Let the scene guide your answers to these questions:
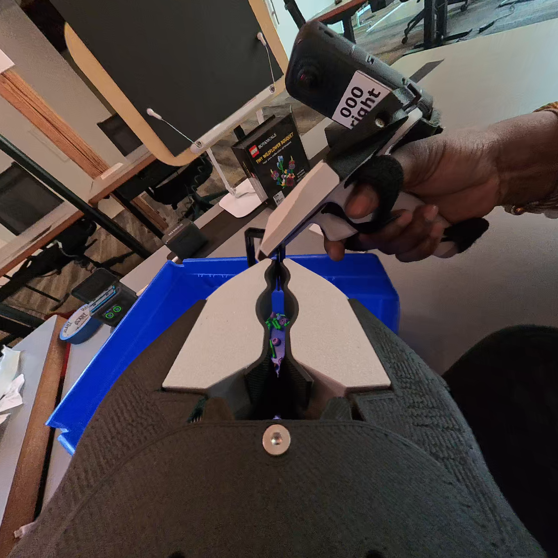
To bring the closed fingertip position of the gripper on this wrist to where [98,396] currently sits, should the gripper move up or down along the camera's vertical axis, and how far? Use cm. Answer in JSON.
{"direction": "down", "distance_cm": 14.0}

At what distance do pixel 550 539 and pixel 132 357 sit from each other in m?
0.372

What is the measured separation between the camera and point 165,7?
0.383 metres

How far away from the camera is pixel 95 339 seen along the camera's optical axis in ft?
1.591

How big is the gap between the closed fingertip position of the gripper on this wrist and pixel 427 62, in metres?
0.848

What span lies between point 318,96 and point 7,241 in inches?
194.67

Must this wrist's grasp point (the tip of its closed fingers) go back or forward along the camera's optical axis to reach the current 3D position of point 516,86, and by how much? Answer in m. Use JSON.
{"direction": "forward", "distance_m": 0.261}

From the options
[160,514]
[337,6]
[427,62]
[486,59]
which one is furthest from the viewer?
[337,6]

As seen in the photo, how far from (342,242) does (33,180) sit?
2811 mm

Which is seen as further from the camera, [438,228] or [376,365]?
[438,228]

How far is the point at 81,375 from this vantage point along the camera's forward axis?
25.3 cm

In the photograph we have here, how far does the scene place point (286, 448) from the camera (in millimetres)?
49

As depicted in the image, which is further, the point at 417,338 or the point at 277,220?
the point at 417,338

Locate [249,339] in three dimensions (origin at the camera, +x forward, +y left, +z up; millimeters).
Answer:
(78, 10, -20)

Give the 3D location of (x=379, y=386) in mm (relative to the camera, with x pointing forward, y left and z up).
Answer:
(64, -27, -29)

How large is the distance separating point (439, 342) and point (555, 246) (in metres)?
0.151

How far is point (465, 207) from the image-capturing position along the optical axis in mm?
158

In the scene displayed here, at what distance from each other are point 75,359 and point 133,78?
527 mm

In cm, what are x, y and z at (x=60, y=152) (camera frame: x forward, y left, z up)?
(366.9, 342.3, 198.8)

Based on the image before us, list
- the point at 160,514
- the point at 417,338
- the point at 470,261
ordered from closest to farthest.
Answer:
the point at 160,514 → the point at 417,338 → the point at 470,261

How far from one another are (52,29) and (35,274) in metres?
5.728

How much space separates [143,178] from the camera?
1.487 m

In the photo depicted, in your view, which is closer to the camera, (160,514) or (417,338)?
(160,514)

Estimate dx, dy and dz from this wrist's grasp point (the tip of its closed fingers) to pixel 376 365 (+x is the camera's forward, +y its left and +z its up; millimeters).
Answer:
(-75, -29, -35)

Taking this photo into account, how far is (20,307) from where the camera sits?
192.5 cm

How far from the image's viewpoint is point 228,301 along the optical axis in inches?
3.70

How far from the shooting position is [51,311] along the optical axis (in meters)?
2.615
